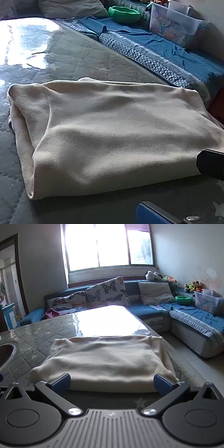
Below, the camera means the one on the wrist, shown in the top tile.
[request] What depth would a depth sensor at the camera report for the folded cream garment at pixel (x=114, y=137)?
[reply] 26.3cm.
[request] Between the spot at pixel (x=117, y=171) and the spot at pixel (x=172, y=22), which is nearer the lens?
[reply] The spot at pixel (x=117, y=171).
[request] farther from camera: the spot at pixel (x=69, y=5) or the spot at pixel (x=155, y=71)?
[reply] The spot at pixel (x=69, y=5).
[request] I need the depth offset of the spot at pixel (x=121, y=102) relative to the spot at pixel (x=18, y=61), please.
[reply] -9.1cm.
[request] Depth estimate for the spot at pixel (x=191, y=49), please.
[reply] 192.4cm.
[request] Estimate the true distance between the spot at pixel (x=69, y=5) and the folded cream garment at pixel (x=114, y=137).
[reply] 199.3cm.
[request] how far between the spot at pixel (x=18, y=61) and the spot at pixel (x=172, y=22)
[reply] 172.7cm.
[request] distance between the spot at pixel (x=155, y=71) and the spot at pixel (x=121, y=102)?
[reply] 125.7cm.
